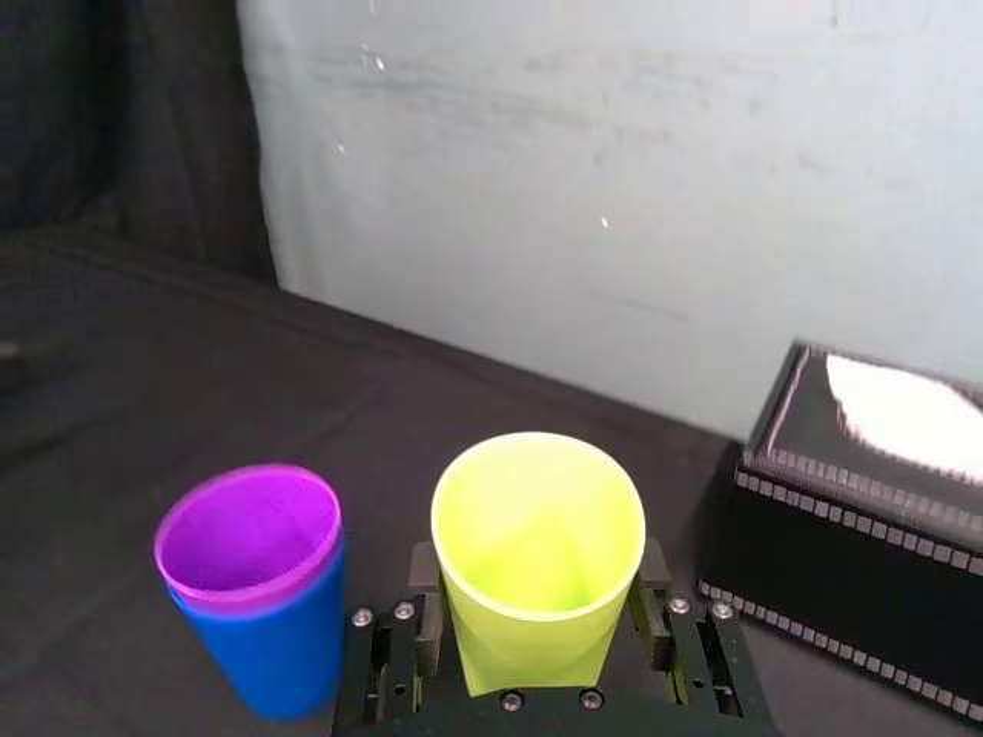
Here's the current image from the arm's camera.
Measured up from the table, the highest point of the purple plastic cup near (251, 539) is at 95 mm.
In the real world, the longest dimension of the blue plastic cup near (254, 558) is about 97 mm.
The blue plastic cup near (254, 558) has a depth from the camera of 253 mm.
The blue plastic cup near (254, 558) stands 95 mm high.
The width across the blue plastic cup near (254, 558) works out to 60 mm.
